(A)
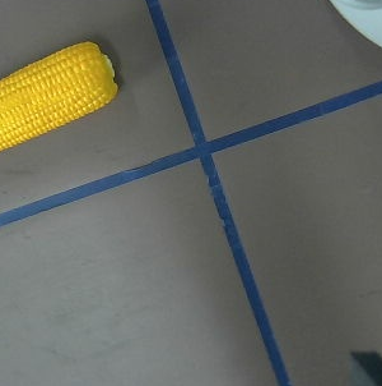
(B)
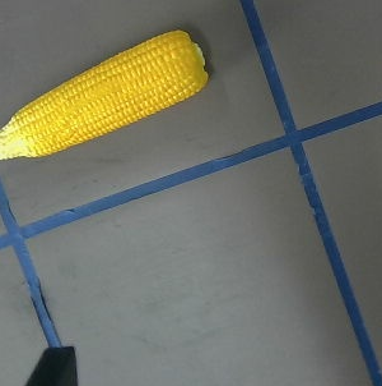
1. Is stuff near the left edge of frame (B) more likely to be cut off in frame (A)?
Yes
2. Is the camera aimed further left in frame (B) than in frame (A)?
Yes
